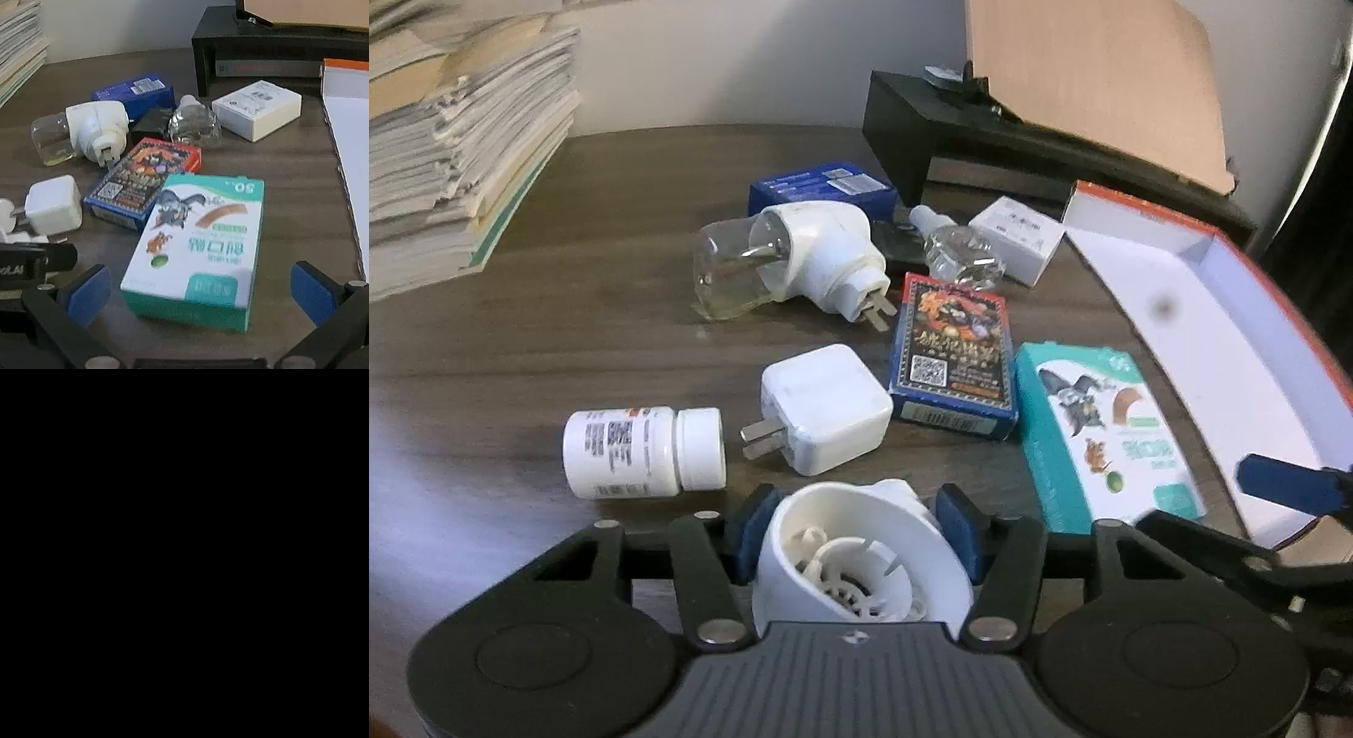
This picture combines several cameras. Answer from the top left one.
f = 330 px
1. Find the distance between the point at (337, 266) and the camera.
About 20 centimeters.
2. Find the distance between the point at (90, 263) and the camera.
About 23 centimeters.
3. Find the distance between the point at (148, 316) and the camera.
About 19 centimeters.
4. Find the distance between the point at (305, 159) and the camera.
About 29 centimeters.
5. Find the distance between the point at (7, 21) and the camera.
About 45 centimeters.
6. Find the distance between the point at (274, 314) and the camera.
About 18 centimeters.
